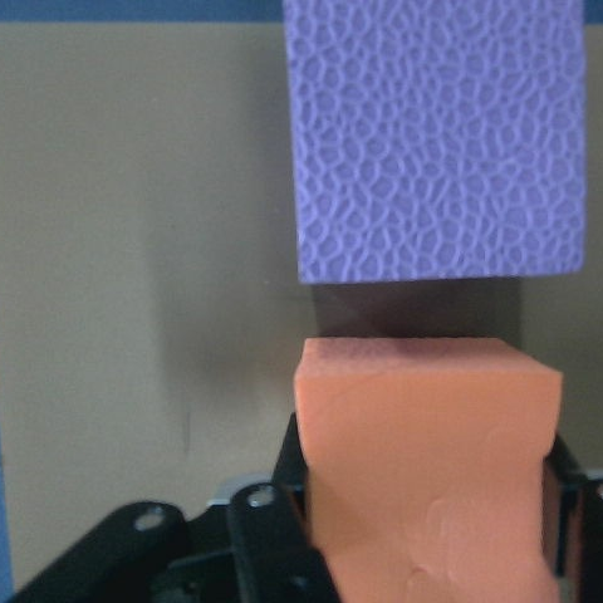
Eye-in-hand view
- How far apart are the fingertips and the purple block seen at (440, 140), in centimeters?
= 8.3
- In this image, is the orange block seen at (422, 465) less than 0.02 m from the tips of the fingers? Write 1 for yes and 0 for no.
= 0
